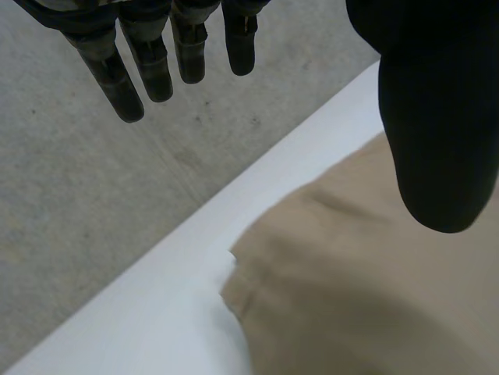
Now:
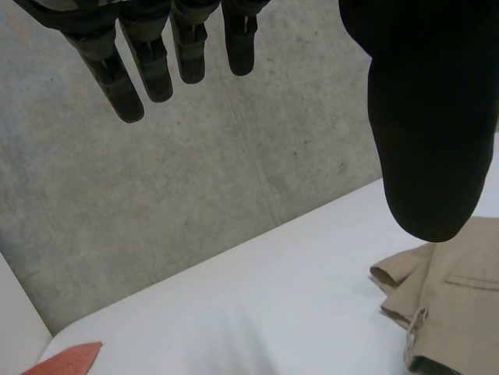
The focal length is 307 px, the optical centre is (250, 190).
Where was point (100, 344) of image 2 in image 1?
out of view
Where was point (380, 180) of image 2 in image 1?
[299, 126]
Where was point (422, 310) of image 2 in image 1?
moved
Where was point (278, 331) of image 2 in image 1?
[213, 336]
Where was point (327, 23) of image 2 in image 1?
out of view
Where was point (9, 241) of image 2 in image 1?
out of view
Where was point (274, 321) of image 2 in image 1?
[206, 324]
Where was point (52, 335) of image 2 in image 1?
out of view
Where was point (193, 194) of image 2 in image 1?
[84, 197]
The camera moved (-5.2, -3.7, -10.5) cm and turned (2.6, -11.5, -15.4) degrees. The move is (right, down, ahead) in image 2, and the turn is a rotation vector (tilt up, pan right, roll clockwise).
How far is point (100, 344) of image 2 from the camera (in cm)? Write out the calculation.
In image 1: out of view, so can't triangulate
Depth by eye ≈ 52.5 cm
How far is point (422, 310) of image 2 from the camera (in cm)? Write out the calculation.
In image 1: it moved, so can't triangulate
Depth by eye ≈ 30.5 cm
